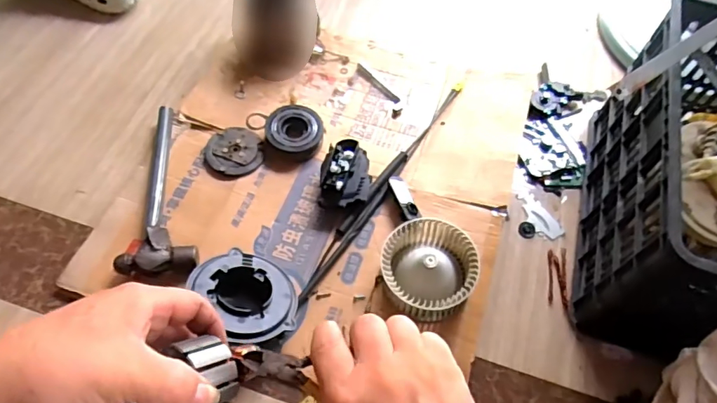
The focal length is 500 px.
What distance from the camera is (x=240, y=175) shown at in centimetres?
88.2

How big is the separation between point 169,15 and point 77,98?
11.62 inches

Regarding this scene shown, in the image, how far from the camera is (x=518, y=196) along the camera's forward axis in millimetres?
904

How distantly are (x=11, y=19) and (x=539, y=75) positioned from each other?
117.6cm

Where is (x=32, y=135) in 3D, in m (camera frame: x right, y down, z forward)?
(-0.622, -0.127, 0.946)

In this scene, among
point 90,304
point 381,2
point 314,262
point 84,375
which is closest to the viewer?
point 84,375

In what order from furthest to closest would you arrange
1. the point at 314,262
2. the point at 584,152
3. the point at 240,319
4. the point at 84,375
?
the point at 584,152
the point at 314,262
the point at 240,319
the point at 84,375

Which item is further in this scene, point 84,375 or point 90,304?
point 90,304

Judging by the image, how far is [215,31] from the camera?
1095 mm

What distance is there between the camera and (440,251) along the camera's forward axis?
76.5 centimetres

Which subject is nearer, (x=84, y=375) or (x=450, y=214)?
(x=84, y=375)

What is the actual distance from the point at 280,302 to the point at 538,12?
943mm

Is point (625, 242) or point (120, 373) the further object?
point (625, 242)

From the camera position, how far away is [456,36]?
1127 mm

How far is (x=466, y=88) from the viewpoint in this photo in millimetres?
1004

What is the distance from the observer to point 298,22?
3.359 ft

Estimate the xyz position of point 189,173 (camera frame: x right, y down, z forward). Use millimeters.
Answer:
(-302, -51, 885)

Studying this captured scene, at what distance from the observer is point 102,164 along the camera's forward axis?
2.972ft

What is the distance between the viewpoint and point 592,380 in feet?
2.456

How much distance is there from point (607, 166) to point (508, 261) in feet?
0.770

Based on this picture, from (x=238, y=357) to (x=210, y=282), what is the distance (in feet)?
1.297

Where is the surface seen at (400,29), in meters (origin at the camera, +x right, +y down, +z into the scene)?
(0.096, -0.397, 1.142)

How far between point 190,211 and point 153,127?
0.716 ft
